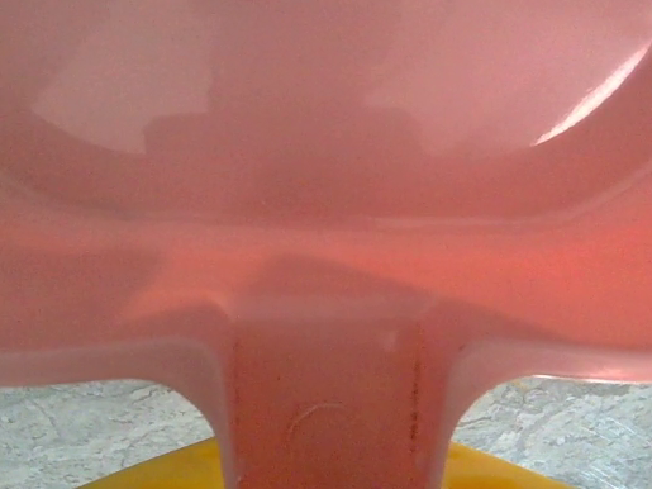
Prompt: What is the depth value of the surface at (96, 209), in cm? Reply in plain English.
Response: Measured from the camera, the surface at (96, 209) is 8.3 centimetres away.

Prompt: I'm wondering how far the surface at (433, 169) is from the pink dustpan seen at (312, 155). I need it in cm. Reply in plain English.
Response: Going straight from the pink dustpan seen at (312, 155) to the surface at (433, 169) covers 2.0 centimetres.

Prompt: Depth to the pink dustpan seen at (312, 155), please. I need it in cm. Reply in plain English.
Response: Seen from the camera, the pink dustpan seen at (312, 155) lies at a depth of 8.3 centimetres.

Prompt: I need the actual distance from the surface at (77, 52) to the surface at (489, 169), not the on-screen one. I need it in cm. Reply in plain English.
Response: Taking depth into account, the surface at (77, 52) and the surface at (489, 169) are 6.8 centimetres apart.

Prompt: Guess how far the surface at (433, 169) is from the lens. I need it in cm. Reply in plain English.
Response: Along the camera's viewing axis, the surface at (433, 169) is 8.4 centimetres out.

